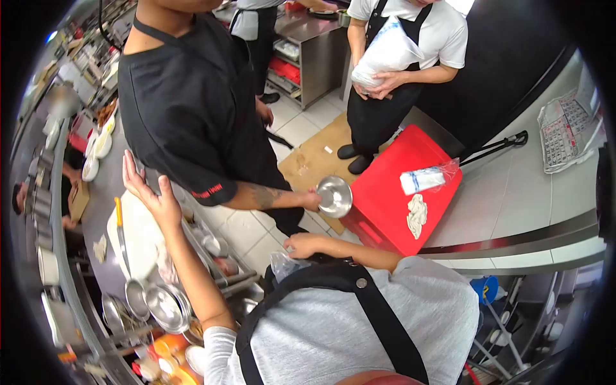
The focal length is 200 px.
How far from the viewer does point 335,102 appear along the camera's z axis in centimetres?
172.3

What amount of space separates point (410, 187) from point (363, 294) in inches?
32.81

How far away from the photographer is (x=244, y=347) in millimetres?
198

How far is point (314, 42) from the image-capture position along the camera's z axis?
1.240 m

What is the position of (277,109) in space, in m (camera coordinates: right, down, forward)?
(-0.326, -0.785, 1.726)

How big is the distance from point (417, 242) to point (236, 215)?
1236 mm

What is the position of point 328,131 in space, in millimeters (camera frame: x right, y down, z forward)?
(139, -526, 1639)

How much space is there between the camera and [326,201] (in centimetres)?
75.5

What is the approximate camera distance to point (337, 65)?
1404mm

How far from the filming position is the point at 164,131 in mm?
186

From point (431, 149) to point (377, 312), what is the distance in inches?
42.29

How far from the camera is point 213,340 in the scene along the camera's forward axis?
244 mm

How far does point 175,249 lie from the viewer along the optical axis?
27.0 centimetres

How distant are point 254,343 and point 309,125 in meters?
1.672

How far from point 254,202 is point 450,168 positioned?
3.257 feet

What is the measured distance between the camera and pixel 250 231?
1.396 m

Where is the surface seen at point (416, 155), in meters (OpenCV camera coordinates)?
(0.576, -0.209, 0.973)

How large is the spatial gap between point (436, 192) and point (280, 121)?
137.4 cm
